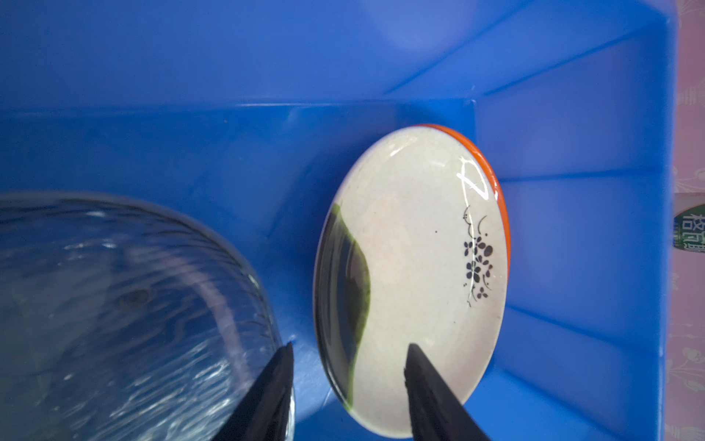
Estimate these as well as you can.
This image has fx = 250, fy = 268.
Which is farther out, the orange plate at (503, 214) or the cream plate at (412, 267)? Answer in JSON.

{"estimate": "orange plate"}

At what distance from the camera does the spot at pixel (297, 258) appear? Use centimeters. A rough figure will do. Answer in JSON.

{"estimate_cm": 12}

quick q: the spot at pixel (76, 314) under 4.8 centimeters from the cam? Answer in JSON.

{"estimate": false}

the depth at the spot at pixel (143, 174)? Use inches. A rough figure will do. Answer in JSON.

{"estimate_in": 4}

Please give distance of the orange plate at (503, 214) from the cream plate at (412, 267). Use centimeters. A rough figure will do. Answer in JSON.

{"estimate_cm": 8}

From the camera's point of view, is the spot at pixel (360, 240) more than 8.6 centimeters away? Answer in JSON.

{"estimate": true}

